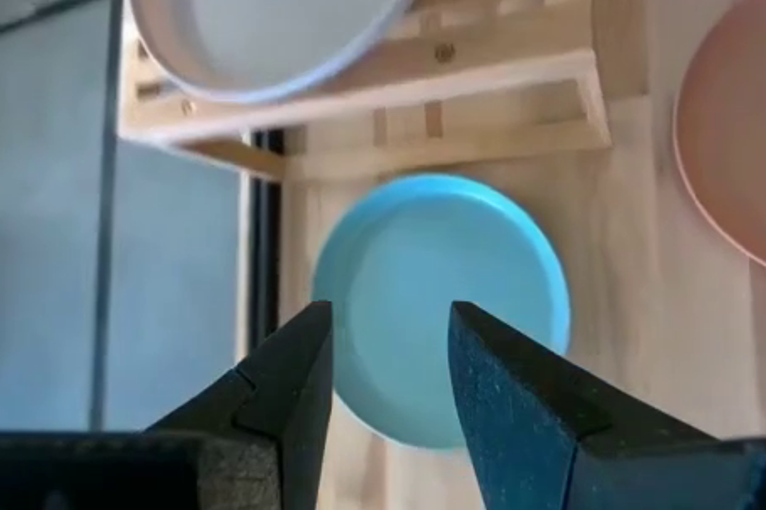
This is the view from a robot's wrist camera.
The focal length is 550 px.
Q: camera-relative depth of the blue plate located at (436, 243) versus the off-white plate located at (265, 0): closer or farther?
A: farther
Q: Looking at the picture, would you say the off-white plate located at (265, 0) is left or right of the blue plate located at (436, 243)?
A: left
Q: From what you can see on screen, is the off-white plate located at (265, 0) up or down from the blue plate located at (436, 243)?
A: up
